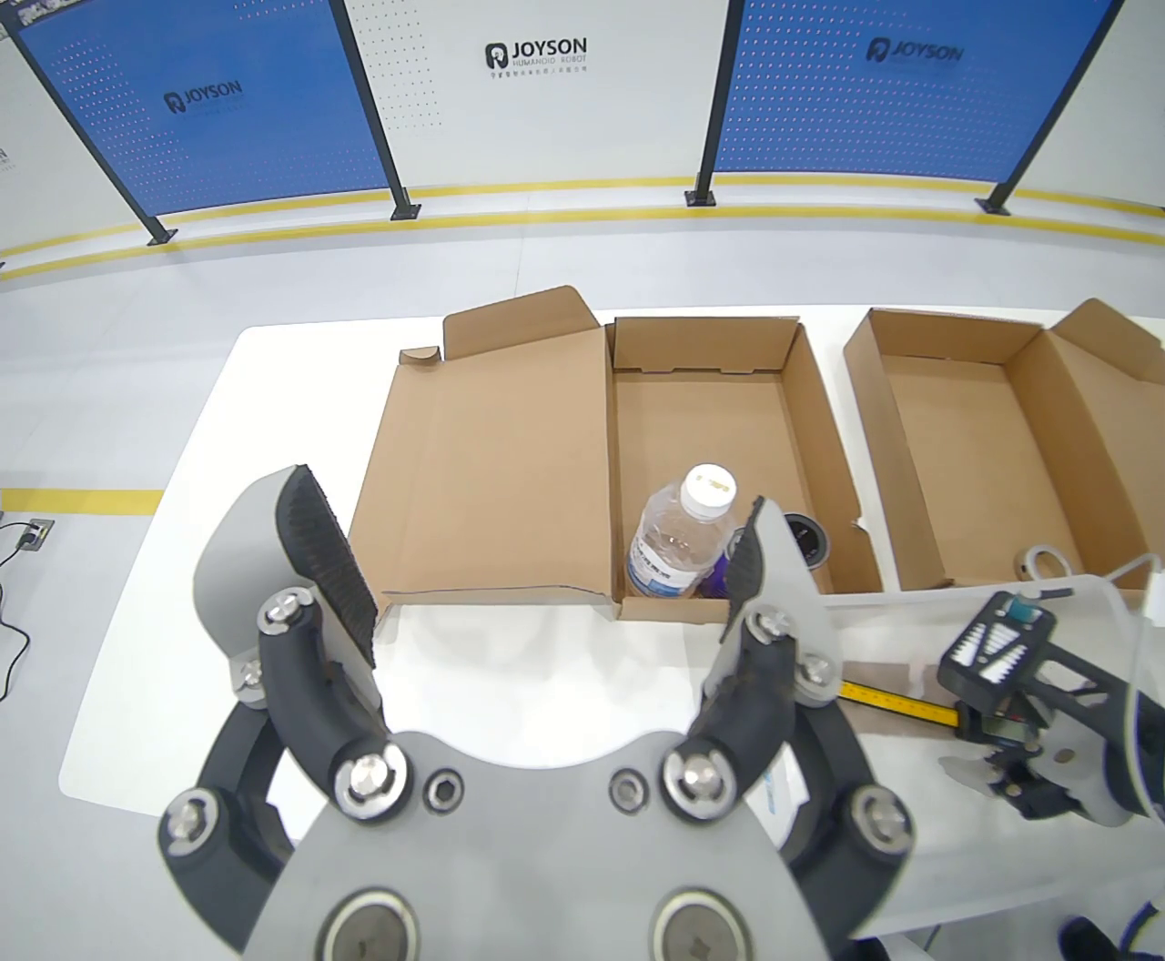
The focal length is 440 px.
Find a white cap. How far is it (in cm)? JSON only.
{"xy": [710, 489], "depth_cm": 26.1}
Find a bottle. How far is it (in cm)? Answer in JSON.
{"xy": [685, 525], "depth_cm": 28.6}
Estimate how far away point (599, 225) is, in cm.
203.7
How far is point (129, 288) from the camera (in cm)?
209.9
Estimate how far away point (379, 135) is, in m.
1.95
